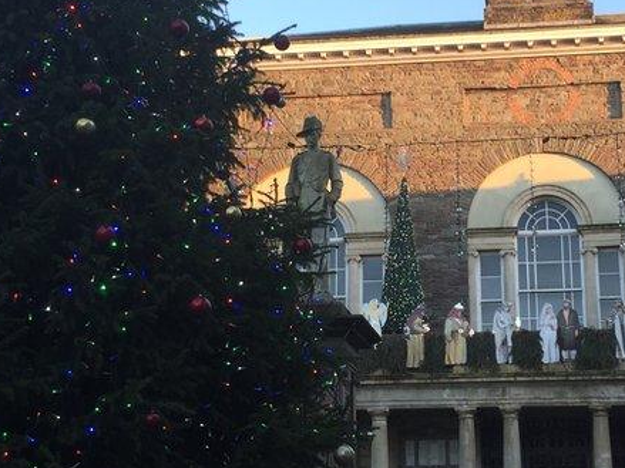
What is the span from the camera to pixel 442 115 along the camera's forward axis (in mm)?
27841

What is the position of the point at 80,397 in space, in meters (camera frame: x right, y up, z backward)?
(-1.24, -0.88, -6.15)

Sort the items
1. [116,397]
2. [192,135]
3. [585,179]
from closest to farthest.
1. [116,397]
2. [192,135]
3. [585,179]

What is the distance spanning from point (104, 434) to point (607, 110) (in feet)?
75.9

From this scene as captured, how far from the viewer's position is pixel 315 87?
93.8ft

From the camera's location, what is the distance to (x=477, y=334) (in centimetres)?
2379

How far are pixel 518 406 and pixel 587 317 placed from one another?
393 cm

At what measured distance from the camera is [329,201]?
12.2 meters

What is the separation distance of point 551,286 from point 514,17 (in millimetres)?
7062

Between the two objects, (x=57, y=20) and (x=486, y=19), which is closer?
(x=57, y=20)

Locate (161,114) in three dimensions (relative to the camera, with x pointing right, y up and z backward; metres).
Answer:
(-0.94, 0.75, -7.06)

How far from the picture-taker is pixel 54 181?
6.39 metres

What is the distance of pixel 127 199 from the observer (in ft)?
21.6

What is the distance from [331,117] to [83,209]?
22415 mm

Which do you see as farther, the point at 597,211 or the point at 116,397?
the point at 597,211

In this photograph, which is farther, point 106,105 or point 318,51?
point 318,51

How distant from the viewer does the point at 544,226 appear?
2697cm

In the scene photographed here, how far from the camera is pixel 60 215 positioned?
20.5ft

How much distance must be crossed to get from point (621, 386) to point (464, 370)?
3256 millimetres

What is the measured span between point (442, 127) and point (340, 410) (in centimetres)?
2116

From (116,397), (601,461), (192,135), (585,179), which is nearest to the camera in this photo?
(116,397)

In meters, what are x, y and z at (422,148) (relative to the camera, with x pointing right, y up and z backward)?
(2.74, 2.13, -27.68)

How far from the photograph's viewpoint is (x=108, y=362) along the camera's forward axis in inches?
247
